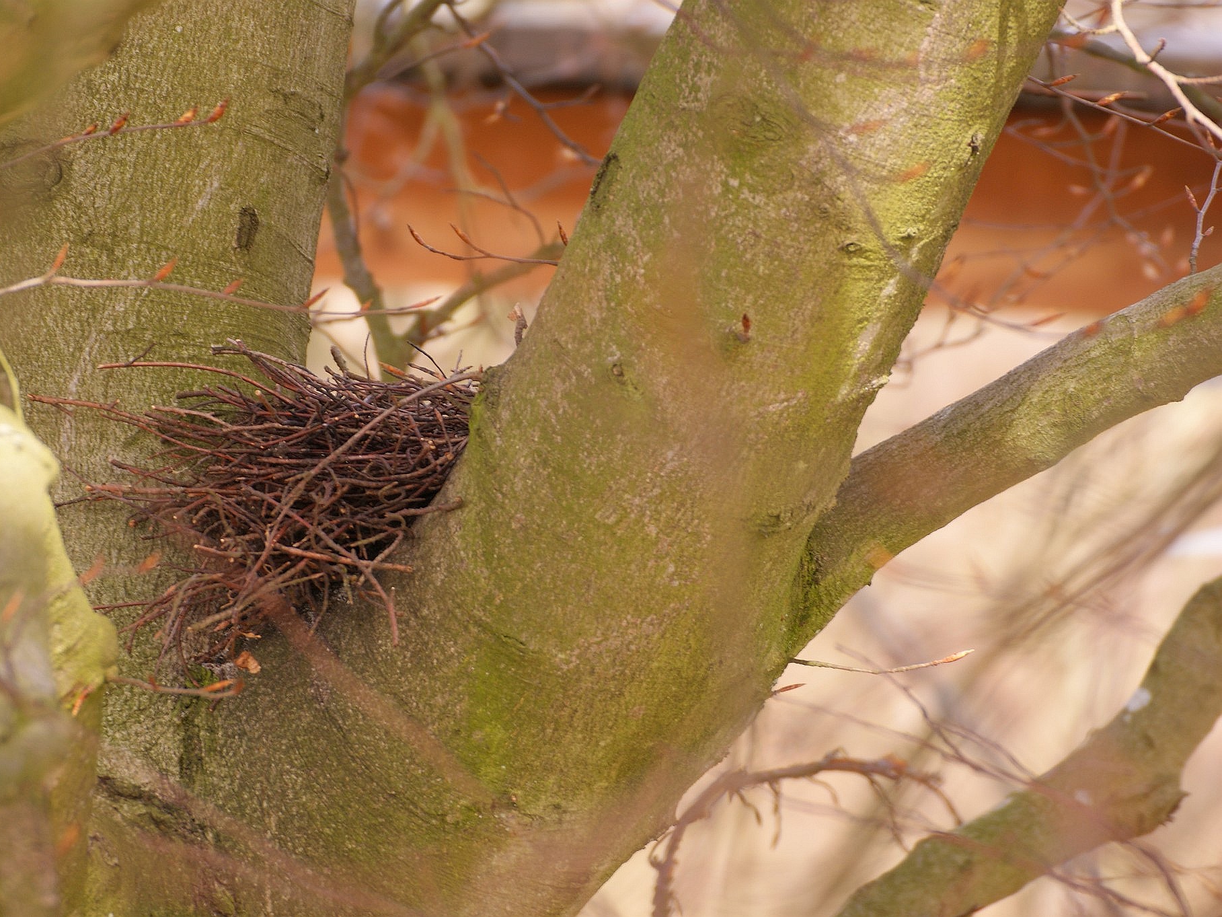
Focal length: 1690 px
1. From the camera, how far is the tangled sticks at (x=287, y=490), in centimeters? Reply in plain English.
The tangled sticks at (x=287, y=490) lies at roughly 121.8 cm from the camera.
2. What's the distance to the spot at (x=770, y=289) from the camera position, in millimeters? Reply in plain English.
In this image, the depth of the spot at (x=770, y=289) is roughly 1018 mm.
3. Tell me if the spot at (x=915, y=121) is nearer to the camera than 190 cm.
Yes
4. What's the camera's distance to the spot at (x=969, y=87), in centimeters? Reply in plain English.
Relative to the camera, the spot at (x=969, y=87) sits at a depth of 100.3 cm.
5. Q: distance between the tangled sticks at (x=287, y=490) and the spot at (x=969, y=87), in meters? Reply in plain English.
The actual distance between the tangled sticks at (x=287, y=490) and the spot at (x=969, y=87) is close to 0.544 m.
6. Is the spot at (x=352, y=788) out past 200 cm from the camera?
No
